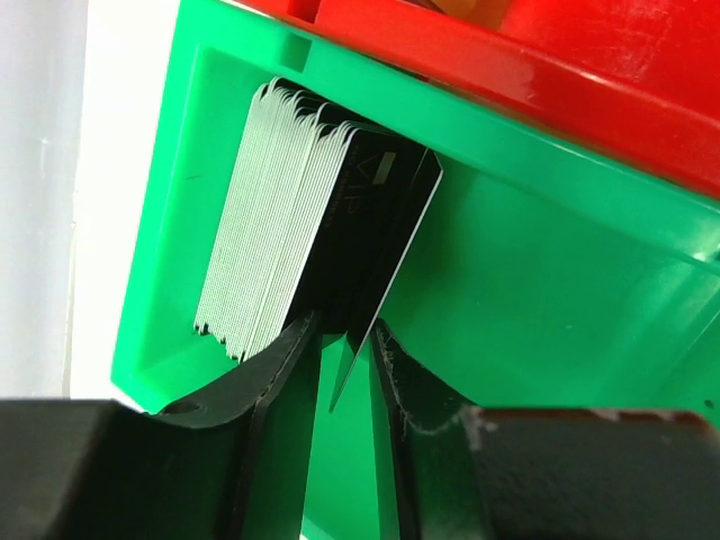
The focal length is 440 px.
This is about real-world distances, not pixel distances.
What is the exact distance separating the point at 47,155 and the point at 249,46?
214mm

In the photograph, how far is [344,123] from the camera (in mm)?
115

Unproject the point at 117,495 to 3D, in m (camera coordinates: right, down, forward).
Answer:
(-0.019, 0.018, 0.035)

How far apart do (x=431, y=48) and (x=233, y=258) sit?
0.084 m

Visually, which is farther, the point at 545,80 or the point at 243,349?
the point at 243,349

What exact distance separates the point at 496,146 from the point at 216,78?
8.2cm

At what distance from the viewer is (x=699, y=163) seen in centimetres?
7.7

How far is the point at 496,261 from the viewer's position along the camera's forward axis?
15.9cm

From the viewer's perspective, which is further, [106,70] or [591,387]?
[106,70]

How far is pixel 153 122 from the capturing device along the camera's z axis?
0.218 meters

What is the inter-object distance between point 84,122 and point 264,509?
0.246 meters

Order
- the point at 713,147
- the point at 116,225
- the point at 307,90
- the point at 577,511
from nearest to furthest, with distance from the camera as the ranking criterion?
the point at 577,511, the point at 713,147, the point at 307,90, the point at 116,225

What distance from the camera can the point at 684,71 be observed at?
118mm

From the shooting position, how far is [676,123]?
0.077 metres

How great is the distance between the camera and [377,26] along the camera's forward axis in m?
0.090

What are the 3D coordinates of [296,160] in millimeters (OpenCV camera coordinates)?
(-17, -31, 121)

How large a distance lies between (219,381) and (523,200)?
0.113m

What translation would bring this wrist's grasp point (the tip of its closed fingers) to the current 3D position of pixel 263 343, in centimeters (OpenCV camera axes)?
(-2.4, 0.4, -1.1)

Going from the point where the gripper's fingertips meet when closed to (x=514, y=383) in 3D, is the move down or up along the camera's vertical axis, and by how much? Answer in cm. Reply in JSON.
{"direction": "down", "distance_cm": 2.3}

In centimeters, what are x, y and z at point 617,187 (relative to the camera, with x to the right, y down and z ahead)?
(5.1, -1.7, 8.5)

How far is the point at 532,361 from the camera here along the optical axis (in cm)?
16.1

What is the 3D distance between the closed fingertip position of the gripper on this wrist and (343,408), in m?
0.055

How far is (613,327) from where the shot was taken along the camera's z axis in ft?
0.480

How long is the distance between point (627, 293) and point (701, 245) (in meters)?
0.064

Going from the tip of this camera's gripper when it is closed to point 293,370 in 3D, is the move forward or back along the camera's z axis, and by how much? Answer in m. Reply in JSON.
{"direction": "back", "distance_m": 0.052}

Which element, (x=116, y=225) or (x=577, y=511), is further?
(x=116, y=225)

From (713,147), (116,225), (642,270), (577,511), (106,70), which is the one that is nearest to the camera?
(577,511)
